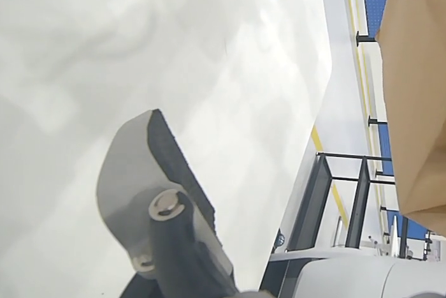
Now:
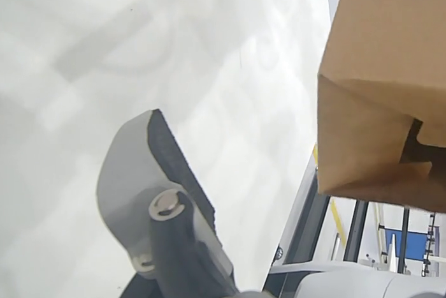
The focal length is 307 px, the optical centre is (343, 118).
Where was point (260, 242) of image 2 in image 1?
[258, 230]
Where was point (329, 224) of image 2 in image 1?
[331, 208]
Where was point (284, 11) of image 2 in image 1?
out of view
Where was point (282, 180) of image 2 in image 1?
[278, 170]
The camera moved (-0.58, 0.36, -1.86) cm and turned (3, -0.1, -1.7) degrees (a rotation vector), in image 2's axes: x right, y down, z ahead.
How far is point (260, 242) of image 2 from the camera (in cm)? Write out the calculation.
Same point in image 1: (258, 230)
Lens distortion: small
With the camera's turn undone = (258, 230) rotated by (-3, 0.1, 1.7) degrees = (253, 246)
Disparity in x = 253 − 260 = -7 px, too small to triangulate
Estimated depth ≈ 41.9 cm
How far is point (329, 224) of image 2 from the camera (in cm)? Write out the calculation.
Same point in image 1: (331, 208)
Lens distortion: small
With the camera's turn undone = (331, 208) rotated by (-3, 0.1, 1.7) degrees = (328, 225)
Disparity in x = 328 − 329 = -1 px, too small to triangulate
Estimated depth ≈ 277.0 cm
